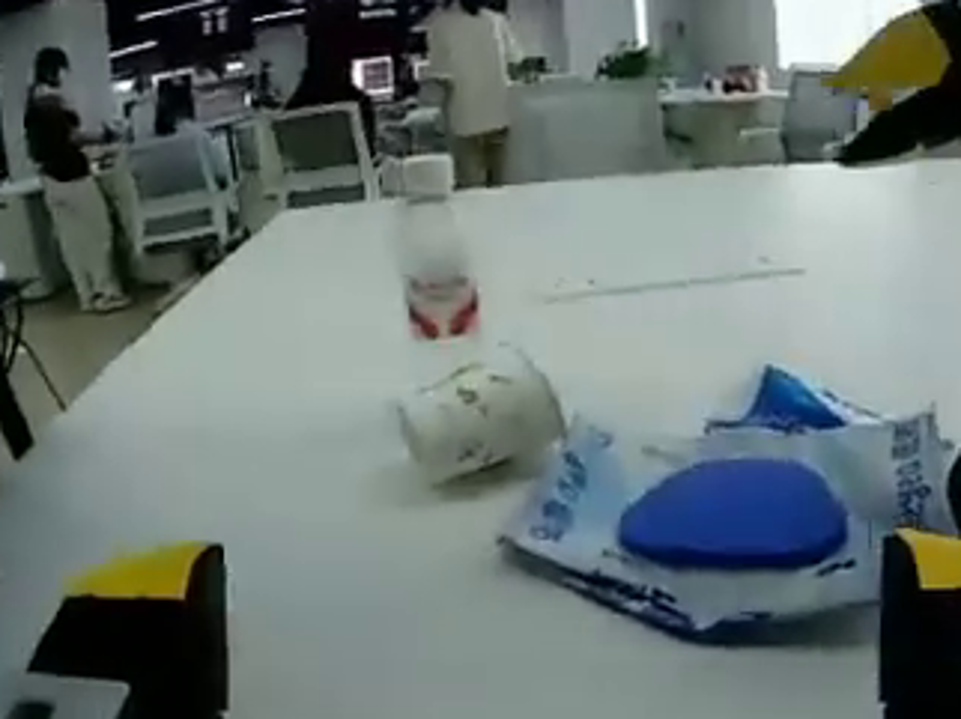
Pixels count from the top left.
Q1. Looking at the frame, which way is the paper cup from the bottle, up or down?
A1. down

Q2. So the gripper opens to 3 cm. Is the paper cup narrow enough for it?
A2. no

